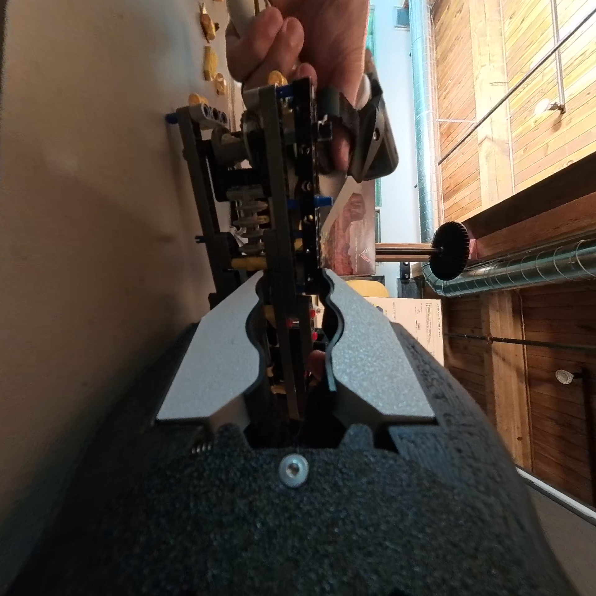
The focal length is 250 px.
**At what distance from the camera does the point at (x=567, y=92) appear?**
238.0 cm

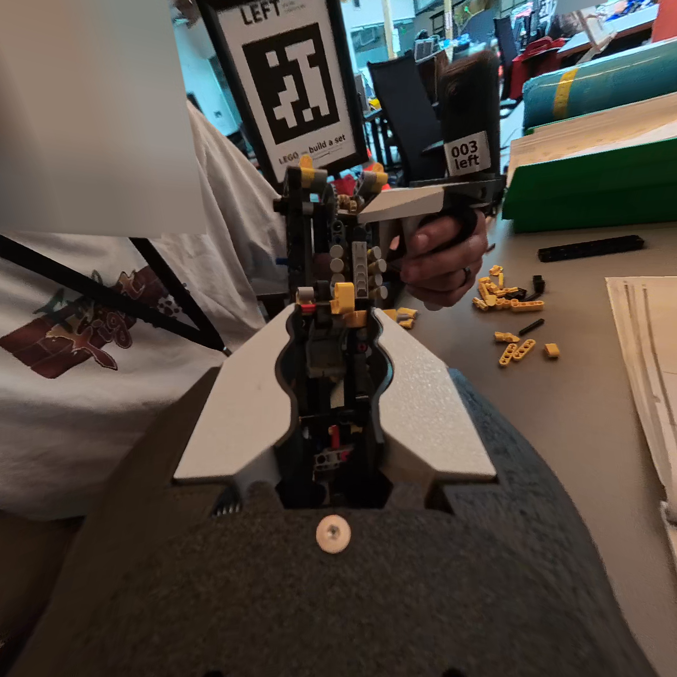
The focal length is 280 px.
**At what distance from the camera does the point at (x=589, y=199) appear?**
38.2 cm

